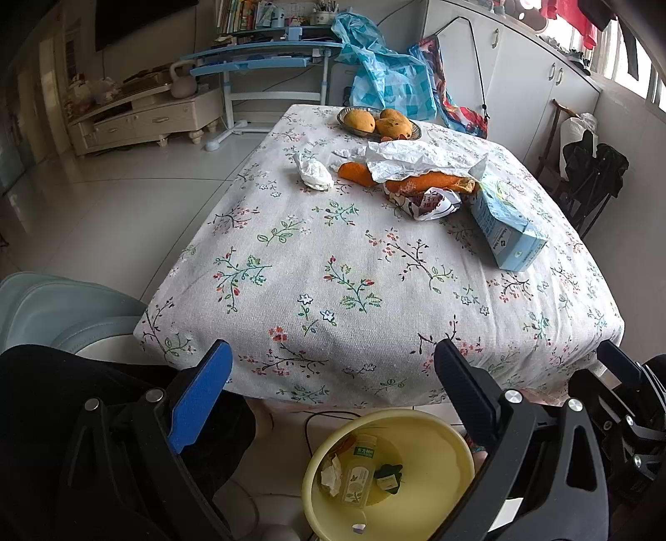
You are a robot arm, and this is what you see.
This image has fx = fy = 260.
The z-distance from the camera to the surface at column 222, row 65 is 78.2 cm.
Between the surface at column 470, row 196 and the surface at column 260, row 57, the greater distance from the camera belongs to the surface at column 260, row 57.
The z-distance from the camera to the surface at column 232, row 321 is 15.4 cm.
